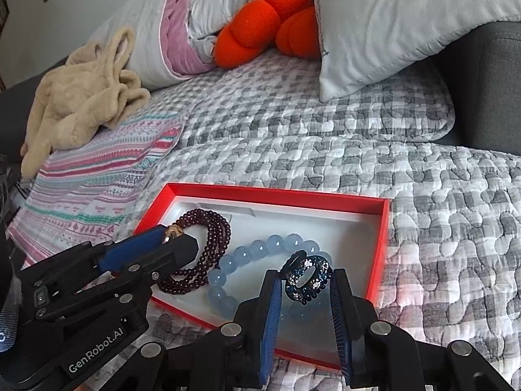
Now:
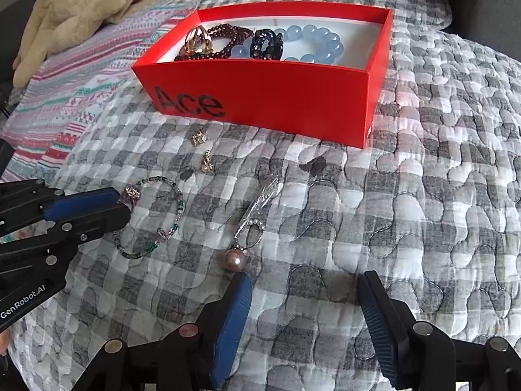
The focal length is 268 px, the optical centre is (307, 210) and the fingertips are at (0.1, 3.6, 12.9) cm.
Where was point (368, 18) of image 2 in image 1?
[361, 209]
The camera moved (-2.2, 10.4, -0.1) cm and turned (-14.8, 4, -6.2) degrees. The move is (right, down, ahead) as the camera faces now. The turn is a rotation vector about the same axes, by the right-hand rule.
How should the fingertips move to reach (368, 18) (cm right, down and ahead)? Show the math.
Same point in image 1: (361, 209)
Lens distortion: too large to triangulate
Estimated depth ≈ 15.7 cm
Right of the camera ≈ 4.5 cm
Down from the camera ≈ -14.1 cm
From the fingertips = (right, down, depth) − fingertips = (4.5, -14.1, 15.7) − (0.1, 3.6, 12.9) = (4.4, -17.7, 2.8) cm
Between the fingers? no
